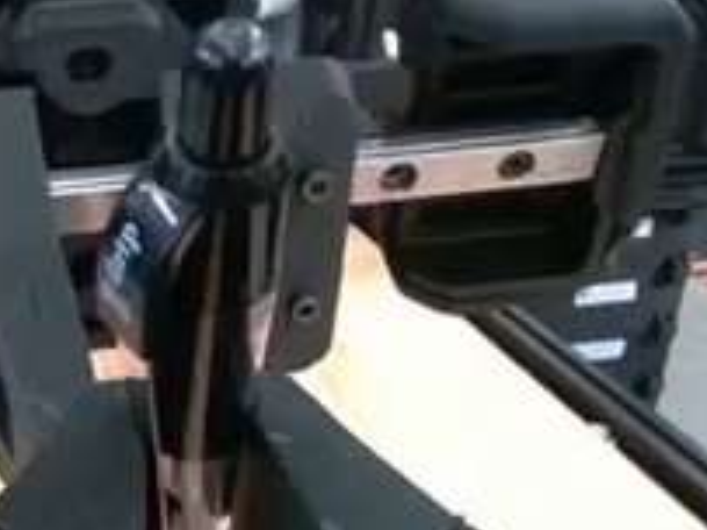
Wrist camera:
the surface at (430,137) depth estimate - 19.3 centimeters
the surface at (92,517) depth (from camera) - 7.3 centimeters
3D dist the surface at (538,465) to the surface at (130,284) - 39.5 centimeters
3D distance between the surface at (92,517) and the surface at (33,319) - 7.9 centimeters
